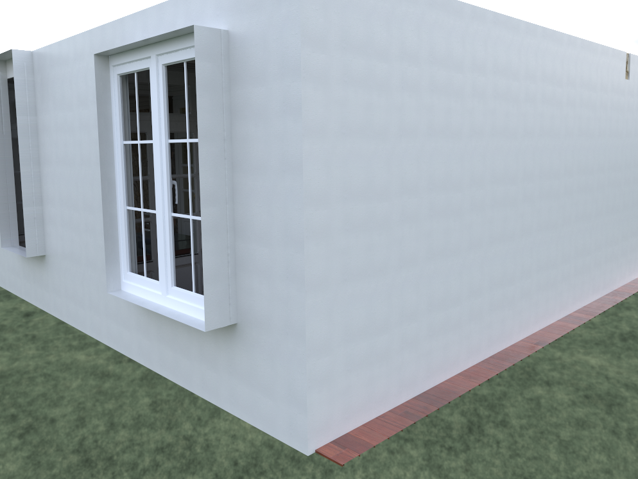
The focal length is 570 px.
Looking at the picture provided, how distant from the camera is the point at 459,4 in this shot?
4.28 m

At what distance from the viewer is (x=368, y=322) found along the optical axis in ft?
12.8

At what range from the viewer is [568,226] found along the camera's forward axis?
613cm

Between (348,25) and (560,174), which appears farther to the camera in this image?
(560,174)

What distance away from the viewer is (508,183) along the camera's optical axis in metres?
5.11

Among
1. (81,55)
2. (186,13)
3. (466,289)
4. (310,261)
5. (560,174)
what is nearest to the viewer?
(310,261)

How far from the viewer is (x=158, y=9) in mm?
4263

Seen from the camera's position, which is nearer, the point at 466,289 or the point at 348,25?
the point at 348,25

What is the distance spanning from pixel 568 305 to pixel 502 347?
1479 millimetres

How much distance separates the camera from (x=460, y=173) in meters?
4.53

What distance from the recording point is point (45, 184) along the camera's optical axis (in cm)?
640

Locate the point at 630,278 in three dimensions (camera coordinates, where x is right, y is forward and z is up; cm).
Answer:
(424, 777, -53)

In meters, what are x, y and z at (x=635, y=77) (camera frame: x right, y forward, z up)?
(4.08, 7.21, 2.09)

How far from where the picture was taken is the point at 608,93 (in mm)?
6603

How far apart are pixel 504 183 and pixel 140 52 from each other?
10.7 ft

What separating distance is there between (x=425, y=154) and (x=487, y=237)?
1.18 m

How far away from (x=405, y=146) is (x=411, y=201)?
1.34 feet

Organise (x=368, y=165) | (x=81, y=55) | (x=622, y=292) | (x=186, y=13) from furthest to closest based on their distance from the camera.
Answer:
1. (x=622, y=292)
2. (x=81, y=55)
3. (x=186, y=13)
4. (x=368, y=165)

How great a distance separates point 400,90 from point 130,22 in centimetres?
236

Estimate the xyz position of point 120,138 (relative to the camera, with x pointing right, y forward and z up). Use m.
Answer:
(-1.65, 4.70, 0.84)

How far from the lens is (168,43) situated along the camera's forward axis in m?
3.96

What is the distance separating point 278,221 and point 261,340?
84 centimetres

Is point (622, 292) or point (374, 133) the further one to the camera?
point (622, 292)
